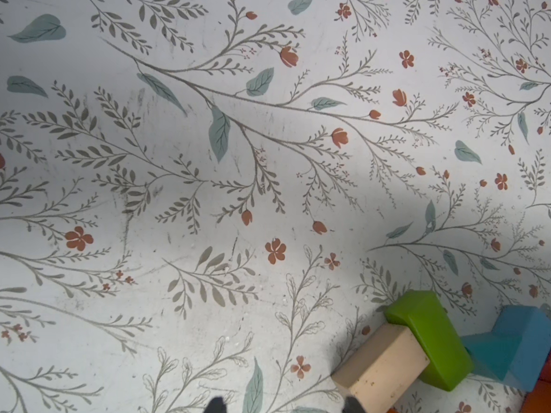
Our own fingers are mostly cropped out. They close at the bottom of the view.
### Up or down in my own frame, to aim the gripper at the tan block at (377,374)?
Down

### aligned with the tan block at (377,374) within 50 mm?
No

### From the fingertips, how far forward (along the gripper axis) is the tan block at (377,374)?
84 mm

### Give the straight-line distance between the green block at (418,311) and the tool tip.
160 mm

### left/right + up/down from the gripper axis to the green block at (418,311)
96 mm to the right; 58 mm down

